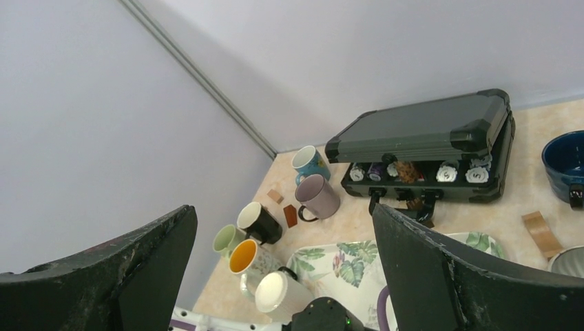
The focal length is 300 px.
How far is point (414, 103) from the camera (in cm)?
76.2
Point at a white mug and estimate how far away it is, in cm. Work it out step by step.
Location: (282, 296)
Edges: (263, 312), (297, 281)
Apparent size = sqrt((297 - 263)^2 + (312 - 281)^2) = 46 px
True size ≈ 8.7 cm
Depth = focal length * true size / apparent size = 300 * 8.7 / 46 = 56.7 cm
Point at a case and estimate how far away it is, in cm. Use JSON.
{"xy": [456, 129], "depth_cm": 49.3}
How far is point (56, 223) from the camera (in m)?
0.70
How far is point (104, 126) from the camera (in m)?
0.80
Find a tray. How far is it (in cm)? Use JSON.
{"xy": [337, 269], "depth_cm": 64.2}
